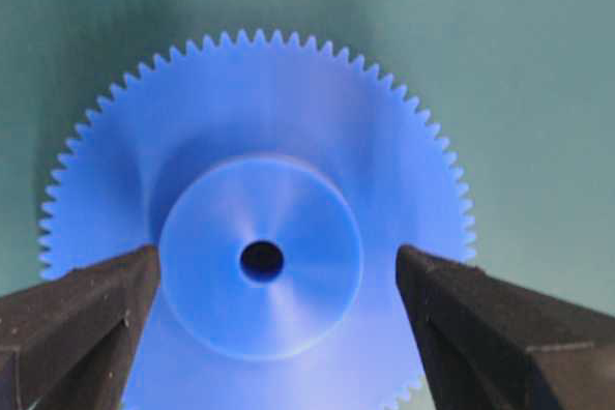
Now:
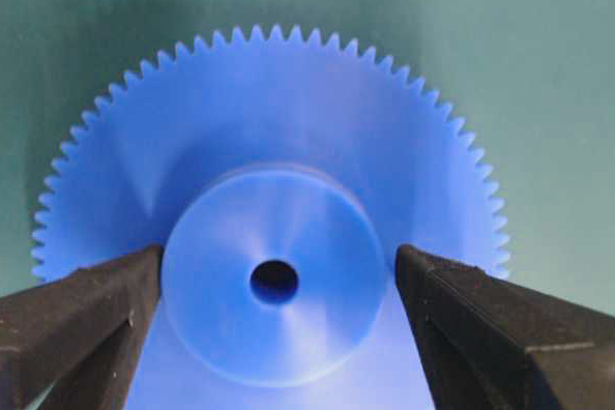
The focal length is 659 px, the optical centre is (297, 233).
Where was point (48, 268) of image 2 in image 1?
[55, 254]
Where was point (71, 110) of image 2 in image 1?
[76, 109]
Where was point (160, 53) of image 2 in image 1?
[156, 56]
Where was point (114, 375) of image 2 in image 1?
on the gripper
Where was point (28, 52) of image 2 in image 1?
[36, 58]
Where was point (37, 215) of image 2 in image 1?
[45, 206]
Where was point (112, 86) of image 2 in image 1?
[113, 86]
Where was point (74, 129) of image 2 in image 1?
[78, 127]
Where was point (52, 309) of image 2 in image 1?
on the gripper
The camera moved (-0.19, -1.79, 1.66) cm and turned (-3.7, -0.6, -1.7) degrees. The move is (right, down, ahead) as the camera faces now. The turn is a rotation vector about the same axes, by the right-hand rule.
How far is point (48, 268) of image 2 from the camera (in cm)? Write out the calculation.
In image 1: (55, 254)
Lens distortion: small
Without the rotation = (55, 254) rotated by (3.7, 0.6, 1.7) degrees = (63, 204)
Parallax in y = 204 - 268 = -64 px
Pixels from centre = 204 - 233 = -29 px
Depth = (focal length × move down - pixels from centre × move ahead) / parallax = (659 × (-1.79) - (-29) × 1.66) / (-64) = (-1179.61 - (-48.14)) / (-64) = -1131.47 / (-64) = 17.7 cm
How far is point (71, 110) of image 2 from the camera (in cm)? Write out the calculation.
In image 1: (76, 109)
Lens distortion: small
Without the rotation = (76, 109) rotated by (3.7, 0.6, 1.7) degrees = (85, 58)
Parallax in y = 58 - 110 = -52 px
Pixels from centre = 58 - 233 = -175 px
Depth = (focal length × move down - pixels from centre × move ahead) / parallax = (659 × (-1.79) - (-175) × 1.66) / (-52) = (-1179.61 - (-290.5)) / (-52) = -889.11 / (-52) = 17.1 cm
